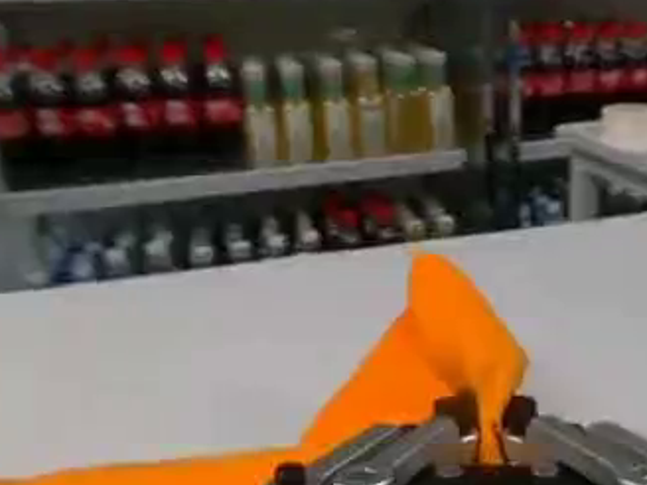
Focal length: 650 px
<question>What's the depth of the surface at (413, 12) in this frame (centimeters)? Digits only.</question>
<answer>157.7</answer>
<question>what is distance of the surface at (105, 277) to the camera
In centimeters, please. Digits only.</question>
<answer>133.0</answer>
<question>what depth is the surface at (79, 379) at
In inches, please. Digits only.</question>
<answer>17.7</answer>
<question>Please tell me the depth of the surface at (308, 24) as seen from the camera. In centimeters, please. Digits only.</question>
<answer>157.2</answer>
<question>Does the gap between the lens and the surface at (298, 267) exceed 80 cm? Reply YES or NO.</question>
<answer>NO</answer>
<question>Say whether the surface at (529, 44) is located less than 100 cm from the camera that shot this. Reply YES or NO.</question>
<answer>NO</answer>
